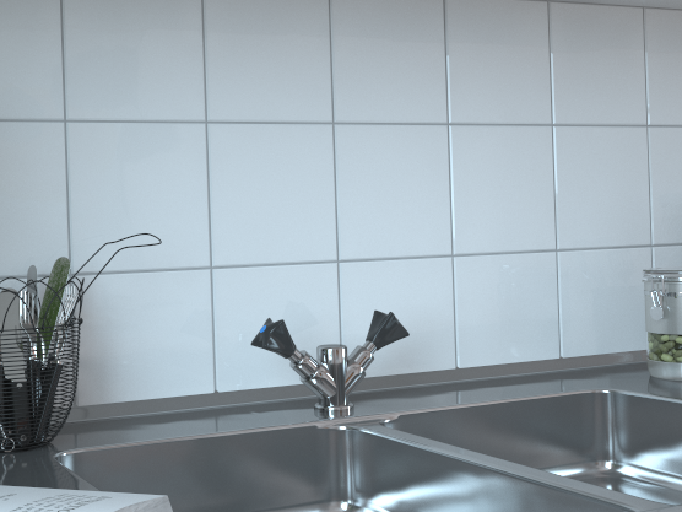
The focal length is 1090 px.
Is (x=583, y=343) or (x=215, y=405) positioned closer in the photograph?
(x=215, y=405)

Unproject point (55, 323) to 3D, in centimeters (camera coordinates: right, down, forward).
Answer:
(-32, 8, 119)

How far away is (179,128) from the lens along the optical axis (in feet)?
4.46

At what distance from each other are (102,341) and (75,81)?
0.32 meters

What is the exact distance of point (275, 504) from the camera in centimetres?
124

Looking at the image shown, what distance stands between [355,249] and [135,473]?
48 cm

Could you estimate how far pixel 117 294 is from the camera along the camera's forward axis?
1.32 m

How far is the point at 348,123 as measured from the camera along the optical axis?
1488mm

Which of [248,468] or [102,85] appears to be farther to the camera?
[102,85]

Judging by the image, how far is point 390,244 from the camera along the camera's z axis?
1.52 metres

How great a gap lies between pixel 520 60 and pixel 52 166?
0.73 m

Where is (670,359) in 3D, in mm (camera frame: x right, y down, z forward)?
(441, 138, 1537)

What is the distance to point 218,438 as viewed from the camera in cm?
120

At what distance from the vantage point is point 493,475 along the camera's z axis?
3.47 feet

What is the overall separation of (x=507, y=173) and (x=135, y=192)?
1.88 feet

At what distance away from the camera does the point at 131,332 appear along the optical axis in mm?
1330

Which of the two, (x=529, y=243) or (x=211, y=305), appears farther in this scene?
(x=529, y=243)

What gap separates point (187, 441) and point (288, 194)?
1.29ft

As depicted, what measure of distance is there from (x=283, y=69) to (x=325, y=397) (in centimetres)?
43

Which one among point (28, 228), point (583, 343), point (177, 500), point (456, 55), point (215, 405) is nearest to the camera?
point (177, 500)

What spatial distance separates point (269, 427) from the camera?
124 centimetres

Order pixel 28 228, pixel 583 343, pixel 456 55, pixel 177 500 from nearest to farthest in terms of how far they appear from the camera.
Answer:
pixel 177 500 < pixel 28 228 < pixel 456 55 < pixel 583 343

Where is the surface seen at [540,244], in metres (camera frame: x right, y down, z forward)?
(0.29, -0.02, 1.65)
